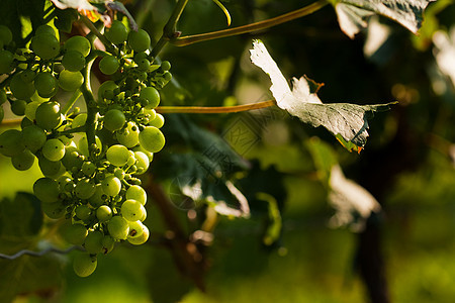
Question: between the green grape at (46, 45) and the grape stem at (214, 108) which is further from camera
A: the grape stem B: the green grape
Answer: A

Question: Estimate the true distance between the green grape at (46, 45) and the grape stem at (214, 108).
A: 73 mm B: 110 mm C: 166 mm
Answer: B

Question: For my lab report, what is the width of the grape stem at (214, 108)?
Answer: 3 mm

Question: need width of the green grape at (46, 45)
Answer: 13 mm

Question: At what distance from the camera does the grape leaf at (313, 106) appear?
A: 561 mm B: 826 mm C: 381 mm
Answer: C

